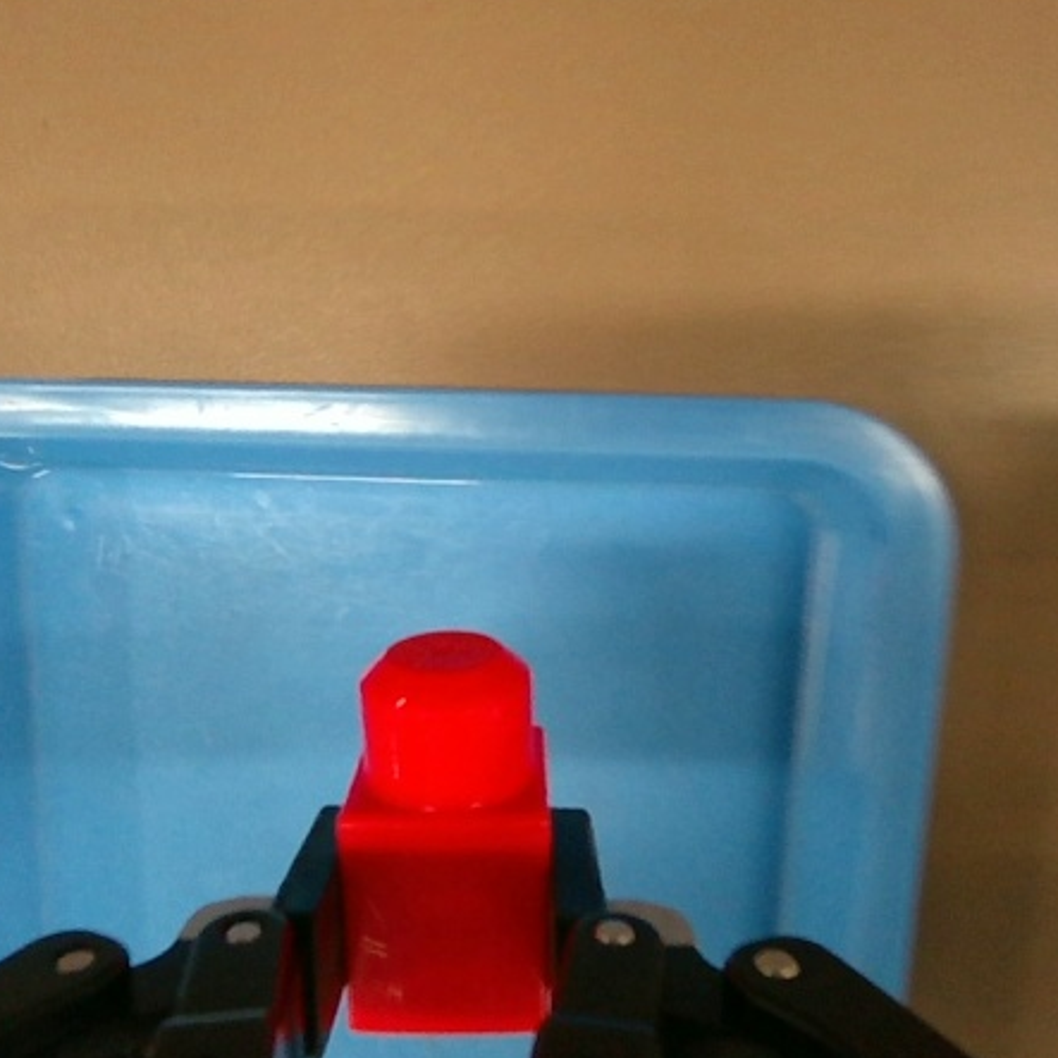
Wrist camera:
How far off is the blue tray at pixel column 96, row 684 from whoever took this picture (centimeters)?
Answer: The blue tray at pixel column 96, row 684 sits about 25.8cm away.
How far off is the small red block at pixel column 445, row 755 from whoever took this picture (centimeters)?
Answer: The small red block at pixel column 445, row 755 sits about 13.0cm away.
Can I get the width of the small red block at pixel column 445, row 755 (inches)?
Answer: Approximately 1.2in.
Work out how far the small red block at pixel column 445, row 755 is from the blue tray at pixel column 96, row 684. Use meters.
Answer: It's about 0.167m.
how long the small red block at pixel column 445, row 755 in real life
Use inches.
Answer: Around 2.3in, longest side.
